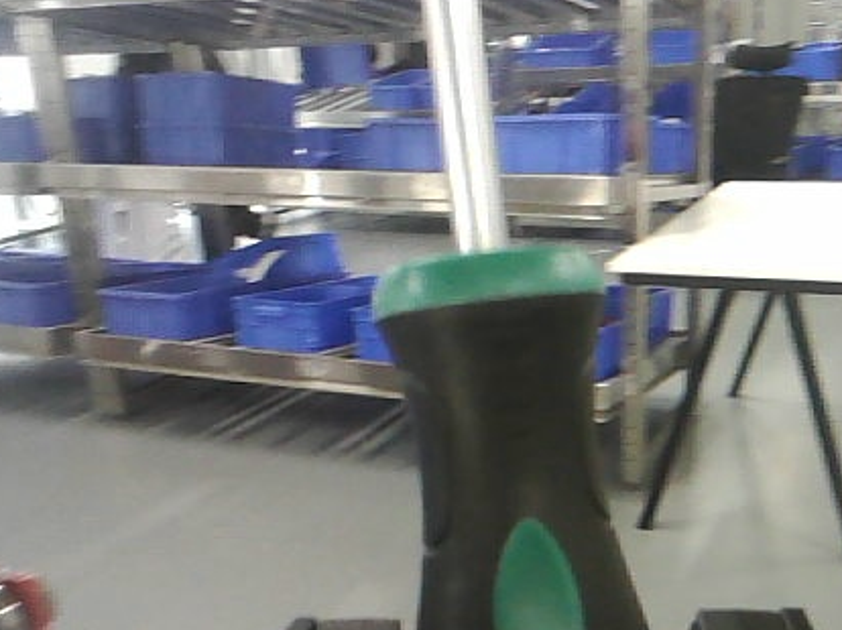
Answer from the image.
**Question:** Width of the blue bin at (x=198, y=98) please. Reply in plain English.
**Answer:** Looks like 0.5 feet.

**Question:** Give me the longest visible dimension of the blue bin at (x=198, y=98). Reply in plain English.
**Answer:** Probably 1.6 feet.

